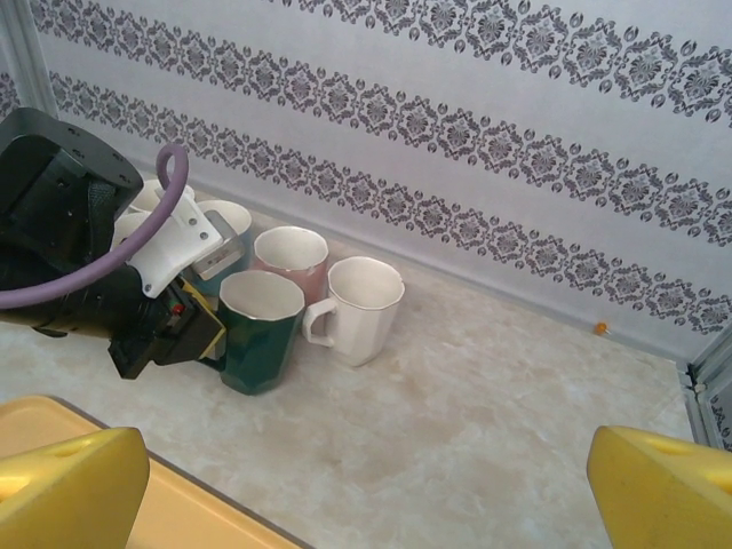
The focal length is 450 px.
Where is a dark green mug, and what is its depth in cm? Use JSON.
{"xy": [260, 303], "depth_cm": 46.9}
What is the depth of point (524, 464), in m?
0.47
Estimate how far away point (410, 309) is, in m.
0.63
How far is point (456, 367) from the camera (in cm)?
56.3
